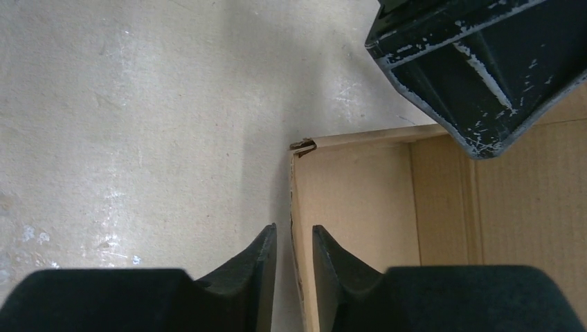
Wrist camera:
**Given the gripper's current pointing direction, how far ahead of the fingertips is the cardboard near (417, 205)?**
About 1.9 inches.

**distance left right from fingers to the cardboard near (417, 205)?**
Something like 3.5 inches to the right.

